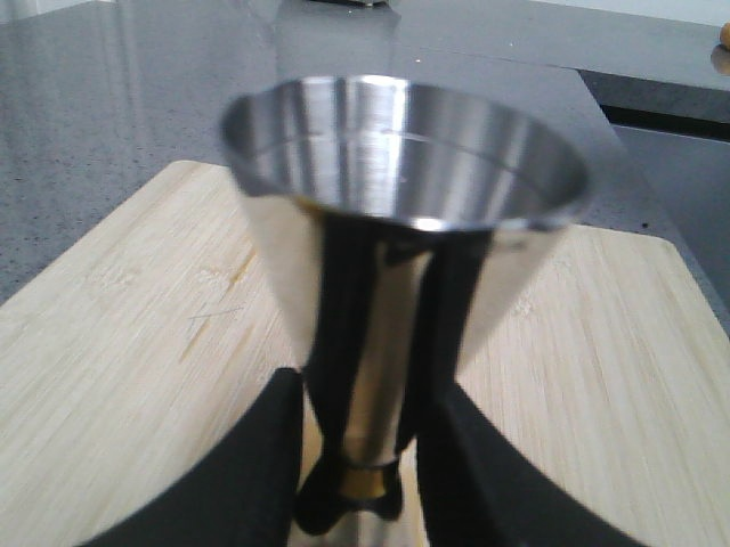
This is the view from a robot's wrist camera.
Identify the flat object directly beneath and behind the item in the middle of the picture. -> It is a light-coloured wooden board.
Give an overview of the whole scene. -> A shiny metal cup with a wide, flared top and a narrow lower part is seen close up, with black gripper fingers near its base. Behind it is a light wooden board resting on a dark, speckled countertop.
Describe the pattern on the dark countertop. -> Fine speckles
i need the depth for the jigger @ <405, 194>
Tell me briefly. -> 100 millimetres.
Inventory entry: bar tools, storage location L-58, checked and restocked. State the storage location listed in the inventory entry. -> L-58
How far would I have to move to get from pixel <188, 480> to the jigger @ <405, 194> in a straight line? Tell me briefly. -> Close to 56 millimetres.
